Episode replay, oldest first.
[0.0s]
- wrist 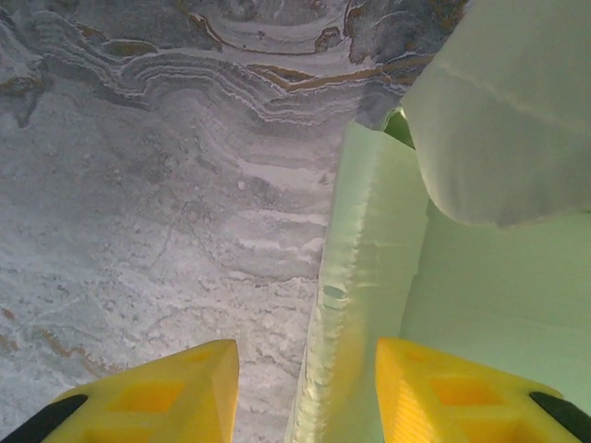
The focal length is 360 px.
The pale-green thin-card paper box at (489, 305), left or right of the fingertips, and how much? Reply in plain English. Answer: I'd say 6.4 cm right.
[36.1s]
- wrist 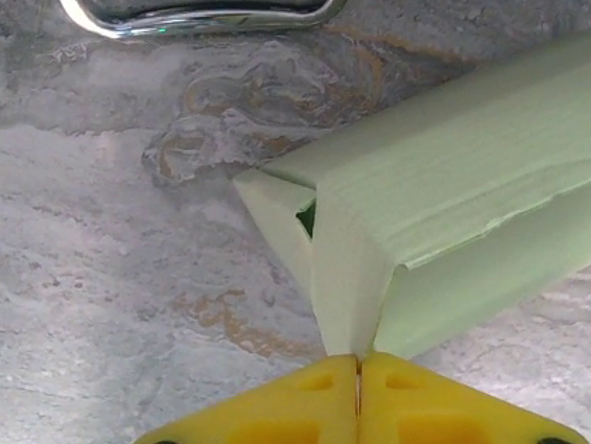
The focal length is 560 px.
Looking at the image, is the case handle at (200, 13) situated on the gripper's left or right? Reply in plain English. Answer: Left, I think.
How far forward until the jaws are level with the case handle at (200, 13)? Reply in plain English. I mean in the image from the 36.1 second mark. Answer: Roughly 14.2 cm.
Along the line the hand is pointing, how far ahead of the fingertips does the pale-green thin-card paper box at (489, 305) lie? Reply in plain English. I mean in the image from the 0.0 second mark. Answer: That'd be 3.1 cm.
